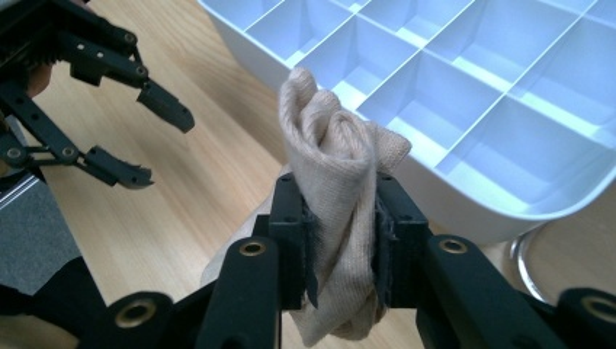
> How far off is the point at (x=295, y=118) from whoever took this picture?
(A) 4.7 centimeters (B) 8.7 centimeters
(B) 8.7 centimeters
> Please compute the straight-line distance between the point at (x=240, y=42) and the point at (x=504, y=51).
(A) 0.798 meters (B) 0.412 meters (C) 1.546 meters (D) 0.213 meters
(D) 0.213 meters
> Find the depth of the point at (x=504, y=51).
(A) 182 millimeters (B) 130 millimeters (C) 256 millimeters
(C) 256 millimeters
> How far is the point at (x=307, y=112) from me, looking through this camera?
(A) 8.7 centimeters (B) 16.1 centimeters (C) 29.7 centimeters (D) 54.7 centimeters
(A) 8.7 centimeters
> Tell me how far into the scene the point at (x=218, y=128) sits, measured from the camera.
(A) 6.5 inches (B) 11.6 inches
(B) 11.6 inches
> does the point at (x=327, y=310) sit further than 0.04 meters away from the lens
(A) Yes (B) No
(A) Yes
